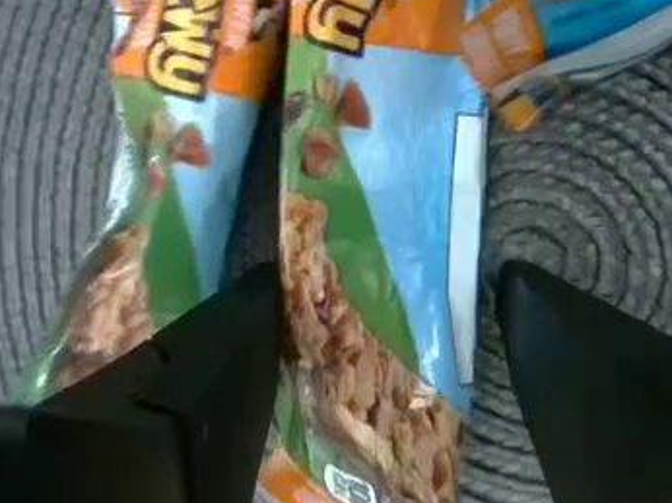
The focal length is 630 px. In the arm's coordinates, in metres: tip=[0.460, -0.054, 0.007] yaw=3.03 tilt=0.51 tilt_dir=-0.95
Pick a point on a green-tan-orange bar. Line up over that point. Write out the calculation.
Green-tan-orange bar: at (373, 218)
Spot straight below the gripper: (397, 293)
Error right in the image ~ 0.000 m
Error up in the image ~ 0.014 m
Image right, in the arm's axes = (cos(yaw), sin(yaw)) = (cos(3.03), sin(3.03)) = (-0.994, 0.111)
Image up, in the arm's axes = (-sin(yaw), cos(yaw)) = (-0.111, -0.994)
Move = error right * image right + error up * image up = 0.000 * (-0.994, 0.111) + 0.014 * (-0.111, -0.994) = (-0.002, -0.014) m
New position = tip + move = (0.460, -0.054) + (-0.002, -0.014) = (0.458, -0.068) m
Distance to move = sqrt((-0.002)**2 + (-0.014)**2) = 0.014 m
Lined up before the move (within 0.02 m)? 0.014 < 0.02, so yes
